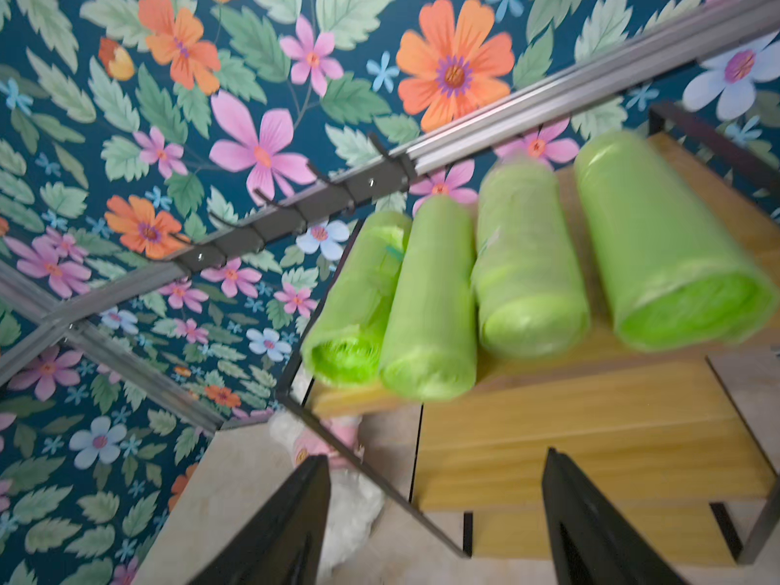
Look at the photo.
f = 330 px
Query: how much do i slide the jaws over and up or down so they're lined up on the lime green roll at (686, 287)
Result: Right 9.5 cm; up 3.0 cm.
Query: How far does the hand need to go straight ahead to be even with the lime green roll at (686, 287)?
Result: Roughly 5.3 cm.
